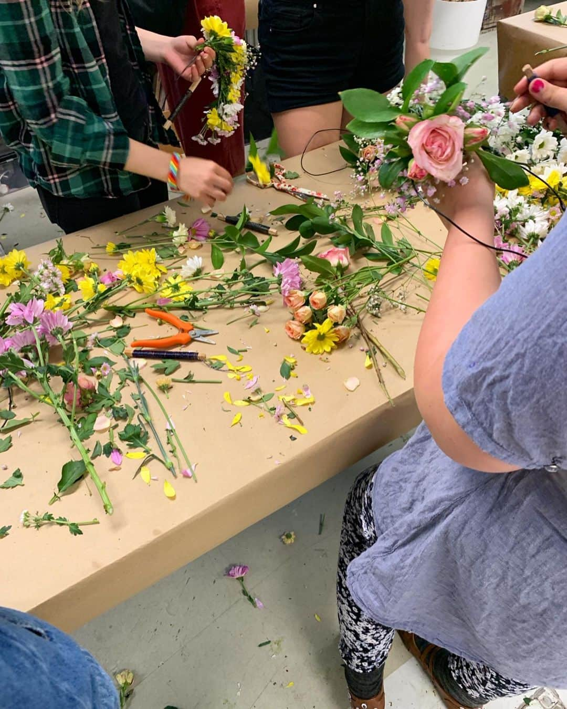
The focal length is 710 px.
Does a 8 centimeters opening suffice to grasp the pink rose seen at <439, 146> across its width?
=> yep
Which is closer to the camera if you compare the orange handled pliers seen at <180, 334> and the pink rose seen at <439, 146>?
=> I'd say the pink rose.
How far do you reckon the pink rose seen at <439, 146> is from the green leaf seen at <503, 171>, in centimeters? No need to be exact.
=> ~9 centimeters
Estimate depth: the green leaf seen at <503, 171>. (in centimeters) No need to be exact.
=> Its depth is about 77 centimeters.
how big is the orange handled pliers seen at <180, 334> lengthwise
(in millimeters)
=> Around 113 millimeters long.
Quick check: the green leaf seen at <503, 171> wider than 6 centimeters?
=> nope
